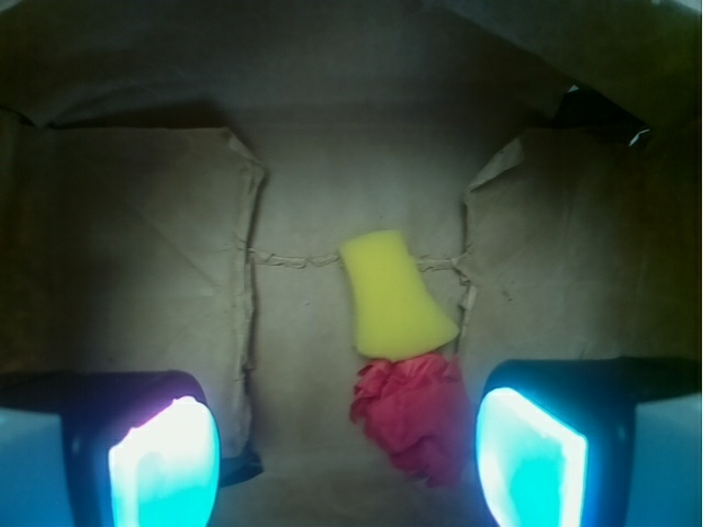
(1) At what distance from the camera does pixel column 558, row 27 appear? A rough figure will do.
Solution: 0.10 meters
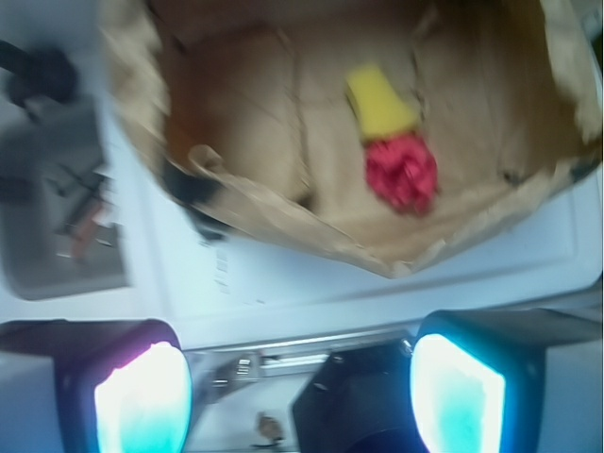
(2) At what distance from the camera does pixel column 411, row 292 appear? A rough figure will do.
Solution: 0.26 meters
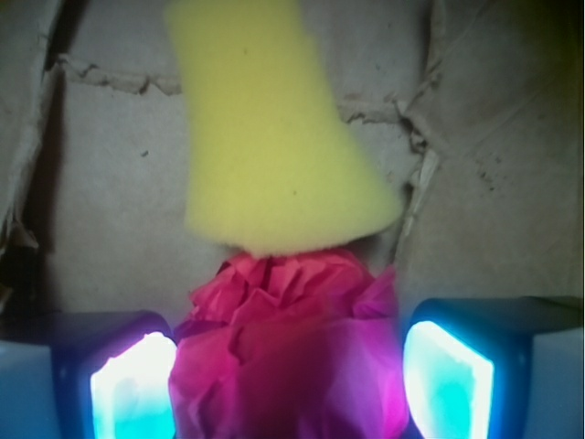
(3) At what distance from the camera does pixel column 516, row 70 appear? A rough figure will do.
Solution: 0.07 meters
